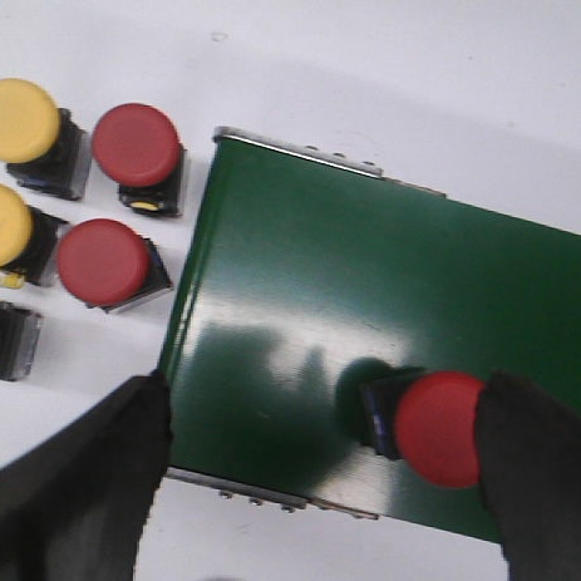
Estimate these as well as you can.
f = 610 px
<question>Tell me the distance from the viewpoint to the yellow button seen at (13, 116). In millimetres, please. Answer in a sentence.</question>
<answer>Along the camera's viewing axis, the yellow button seen at (13, 116) is 269 mm out.</answer>
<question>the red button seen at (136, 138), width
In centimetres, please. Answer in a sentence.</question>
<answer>From the image, the width of the red button seen at (136, 138) is estimated at 3.8 cm.</answer>
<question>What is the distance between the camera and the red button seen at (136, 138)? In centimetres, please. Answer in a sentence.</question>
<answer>From the lens, the red button seen at (136, 138) is about 27.4 cm away.</answer>
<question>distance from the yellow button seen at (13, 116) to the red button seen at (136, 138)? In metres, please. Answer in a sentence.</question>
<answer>As the crow flies, the yellow button seen at (13, 116) to the red button seen at (136, 138) is 0.052 m.</answer>
